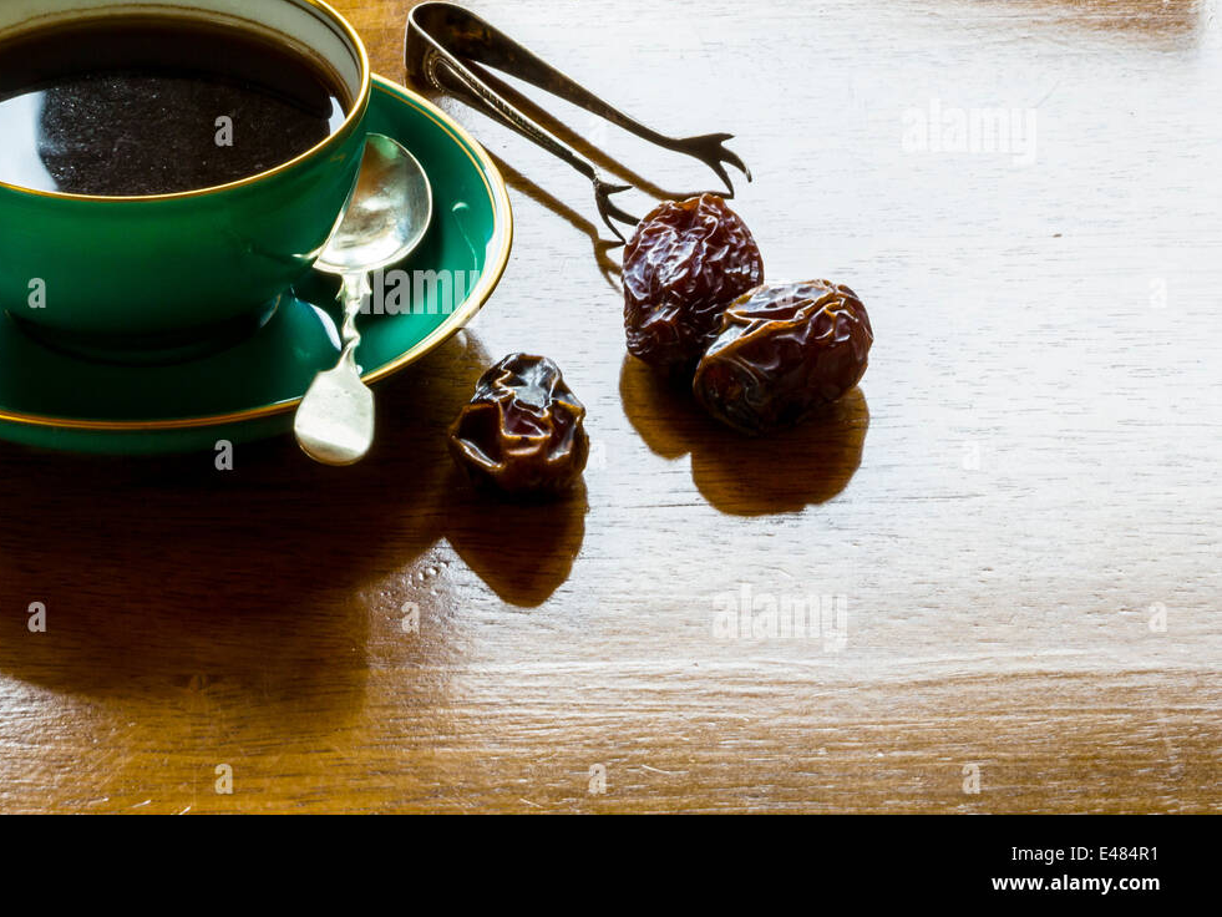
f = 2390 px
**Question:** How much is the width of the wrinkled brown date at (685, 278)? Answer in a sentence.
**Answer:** I'd put it at 2.2 cm.

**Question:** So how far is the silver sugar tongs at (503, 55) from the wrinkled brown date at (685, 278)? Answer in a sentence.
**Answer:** I get 11.2 cm.

